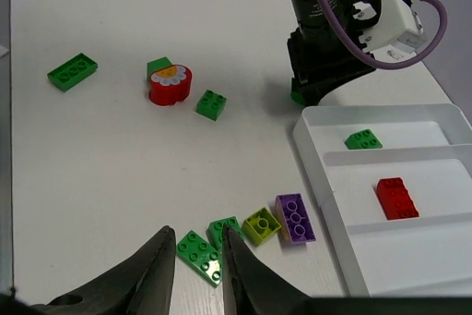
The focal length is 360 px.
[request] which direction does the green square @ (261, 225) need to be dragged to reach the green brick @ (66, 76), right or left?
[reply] left
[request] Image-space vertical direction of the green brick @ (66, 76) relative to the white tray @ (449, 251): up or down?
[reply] up
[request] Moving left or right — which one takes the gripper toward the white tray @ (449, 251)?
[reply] right
